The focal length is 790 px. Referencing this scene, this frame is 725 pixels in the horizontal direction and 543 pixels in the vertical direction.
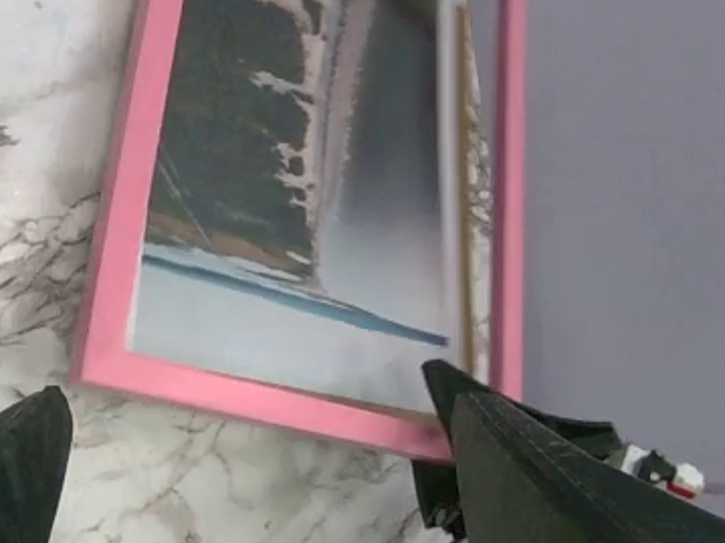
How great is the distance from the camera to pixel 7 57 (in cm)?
41.5

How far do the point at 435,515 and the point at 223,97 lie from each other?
12.53 inches

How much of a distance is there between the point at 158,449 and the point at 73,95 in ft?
0.704

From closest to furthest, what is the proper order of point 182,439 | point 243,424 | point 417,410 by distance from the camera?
point 182,439, point 243,424, point 417,410

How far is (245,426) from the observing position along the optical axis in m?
0.532

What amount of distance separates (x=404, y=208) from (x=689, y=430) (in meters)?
0.407

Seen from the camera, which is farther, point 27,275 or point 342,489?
point 342,489

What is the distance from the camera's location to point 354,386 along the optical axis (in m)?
0.550

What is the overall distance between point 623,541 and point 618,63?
78.8cm

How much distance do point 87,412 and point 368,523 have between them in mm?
284

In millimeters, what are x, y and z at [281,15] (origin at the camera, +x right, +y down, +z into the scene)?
(-59, -183, 574)

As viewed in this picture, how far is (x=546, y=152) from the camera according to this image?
0.854 meters

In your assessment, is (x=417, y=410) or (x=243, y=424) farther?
(x=417, y=410)

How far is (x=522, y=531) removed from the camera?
0.107m

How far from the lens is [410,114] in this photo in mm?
656

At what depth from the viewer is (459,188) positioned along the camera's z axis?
2.224 ft

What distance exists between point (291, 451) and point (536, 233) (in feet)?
1.382

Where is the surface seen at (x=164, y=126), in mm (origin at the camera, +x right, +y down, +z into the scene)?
(-121, -89, 481)

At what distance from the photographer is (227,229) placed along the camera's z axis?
0.503m

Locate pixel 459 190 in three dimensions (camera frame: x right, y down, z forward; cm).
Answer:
(8.0, -6.7, 67.7)

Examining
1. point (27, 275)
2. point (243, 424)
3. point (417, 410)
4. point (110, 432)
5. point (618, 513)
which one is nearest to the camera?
point (618, 513)

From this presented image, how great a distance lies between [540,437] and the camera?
0.118 metres

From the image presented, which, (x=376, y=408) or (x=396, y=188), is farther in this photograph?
(x=396, y=188)
